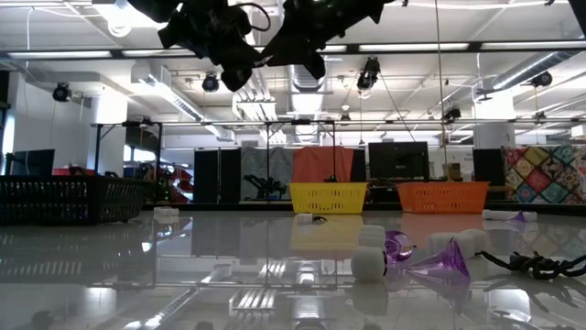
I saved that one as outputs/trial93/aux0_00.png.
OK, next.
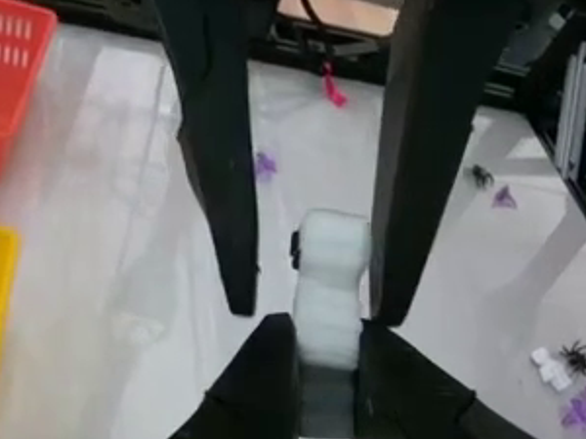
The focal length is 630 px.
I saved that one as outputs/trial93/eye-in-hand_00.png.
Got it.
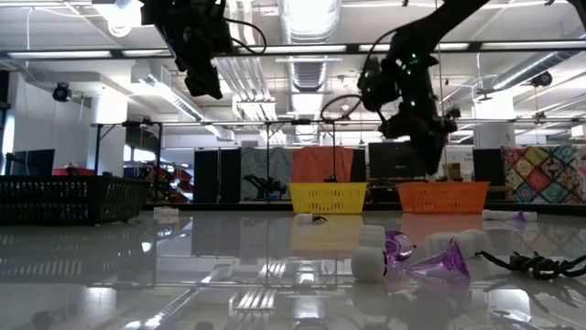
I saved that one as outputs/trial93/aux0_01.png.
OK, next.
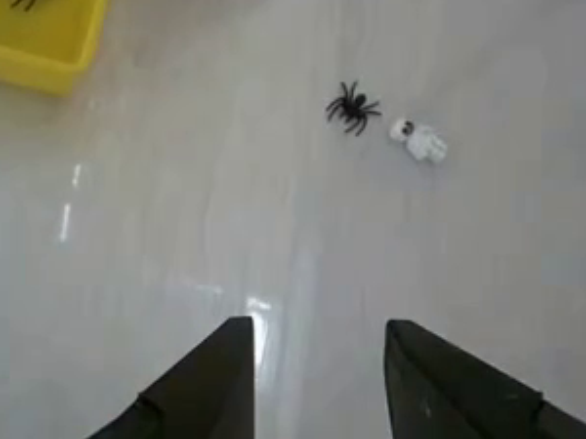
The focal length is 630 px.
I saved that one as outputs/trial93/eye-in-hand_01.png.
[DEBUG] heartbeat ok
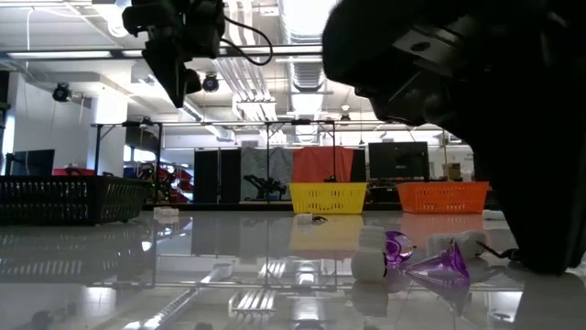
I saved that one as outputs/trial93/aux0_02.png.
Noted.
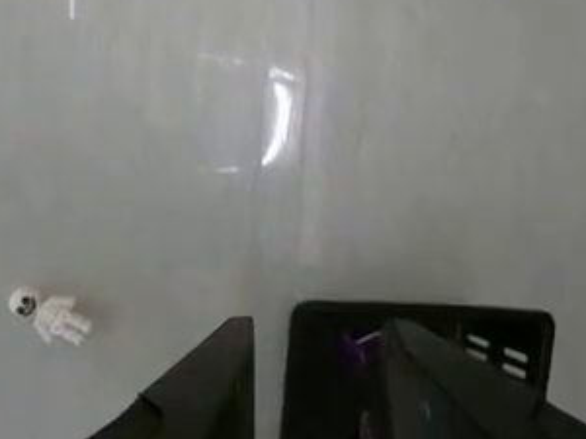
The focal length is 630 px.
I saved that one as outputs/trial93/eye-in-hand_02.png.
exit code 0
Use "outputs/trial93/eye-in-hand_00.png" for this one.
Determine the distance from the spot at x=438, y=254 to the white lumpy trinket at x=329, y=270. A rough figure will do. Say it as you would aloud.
eighteen inches
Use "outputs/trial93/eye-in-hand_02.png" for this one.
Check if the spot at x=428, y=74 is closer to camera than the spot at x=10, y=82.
no
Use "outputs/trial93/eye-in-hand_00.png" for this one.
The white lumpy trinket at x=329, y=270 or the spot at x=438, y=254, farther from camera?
the spot at x=438, y=254
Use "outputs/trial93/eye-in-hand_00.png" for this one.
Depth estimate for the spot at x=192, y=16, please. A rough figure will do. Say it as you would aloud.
four inches
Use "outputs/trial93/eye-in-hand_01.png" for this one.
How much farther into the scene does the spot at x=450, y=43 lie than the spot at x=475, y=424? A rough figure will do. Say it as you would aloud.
thirteen inches
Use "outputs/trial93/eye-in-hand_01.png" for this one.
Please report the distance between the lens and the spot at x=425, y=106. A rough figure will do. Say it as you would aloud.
fifteen inches
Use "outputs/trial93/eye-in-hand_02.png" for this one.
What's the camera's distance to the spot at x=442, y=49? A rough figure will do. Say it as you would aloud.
twelve inches
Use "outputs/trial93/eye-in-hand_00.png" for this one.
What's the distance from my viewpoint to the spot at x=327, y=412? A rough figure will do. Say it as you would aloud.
four inches
